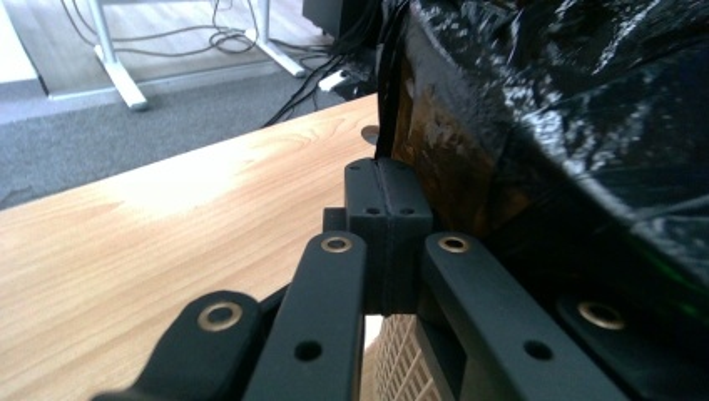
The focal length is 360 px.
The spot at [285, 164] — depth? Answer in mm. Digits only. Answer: 420
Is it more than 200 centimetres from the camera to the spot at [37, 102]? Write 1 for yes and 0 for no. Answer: 0
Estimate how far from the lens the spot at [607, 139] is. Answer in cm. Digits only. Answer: 6.5
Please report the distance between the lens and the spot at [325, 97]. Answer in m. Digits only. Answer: 1.737
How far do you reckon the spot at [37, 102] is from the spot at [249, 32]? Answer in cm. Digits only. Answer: 111.1
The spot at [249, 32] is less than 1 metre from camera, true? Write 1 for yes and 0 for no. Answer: 0
